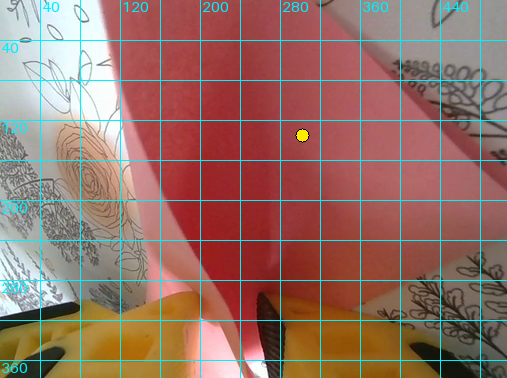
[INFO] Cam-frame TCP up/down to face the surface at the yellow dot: up
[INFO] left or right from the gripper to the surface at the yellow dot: right
